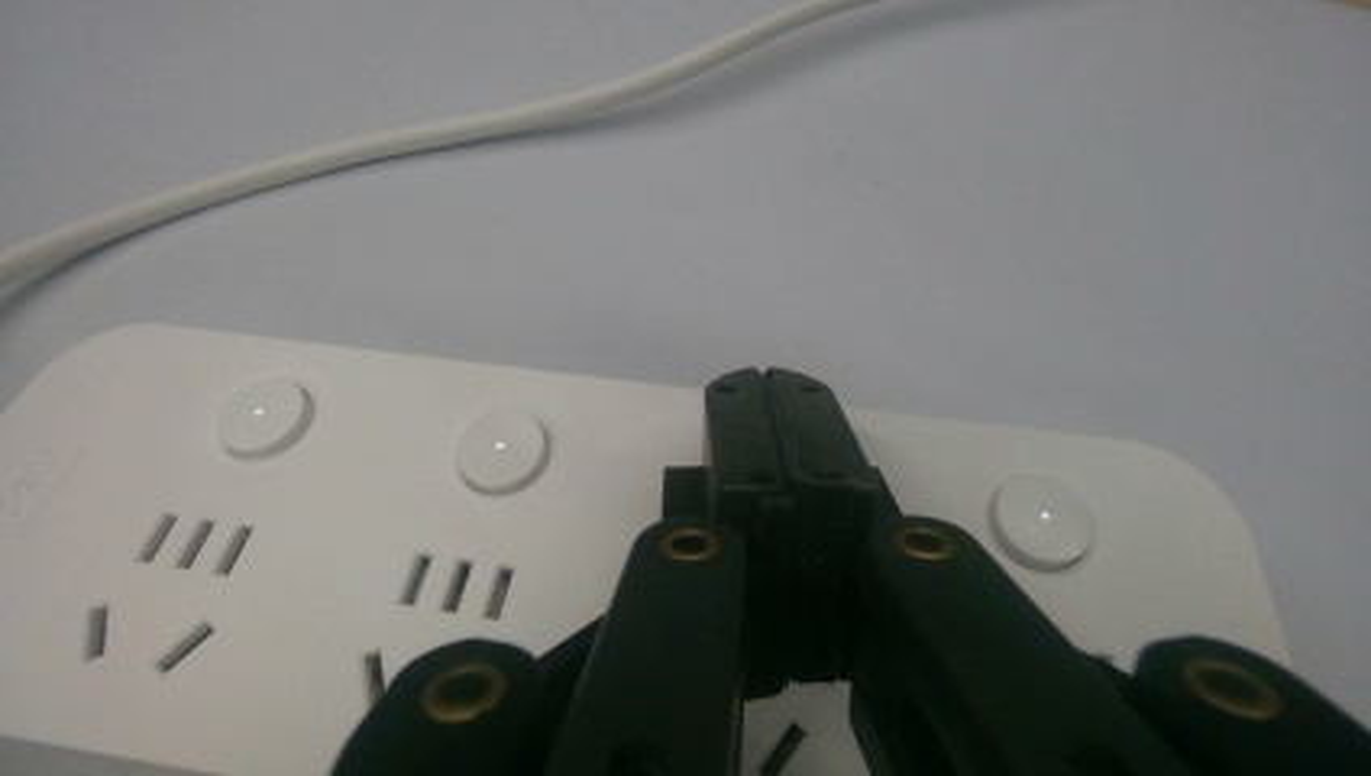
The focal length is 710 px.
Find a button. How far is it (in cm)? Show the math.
Position in the image: (502, 447)
Opposite edges: (457, 452), (548, 452)
Size in pixels = 548 - 457 = 91 px
Real size ≈ 1.5 cm
Distance from the camera = focal length * real size / size in pixels = 710 * 1.5 / 91 = 11.7 cm
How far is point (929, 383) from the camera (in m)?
0.160
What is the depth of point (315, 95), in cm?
22.3
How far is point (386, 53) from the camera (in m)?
0.235
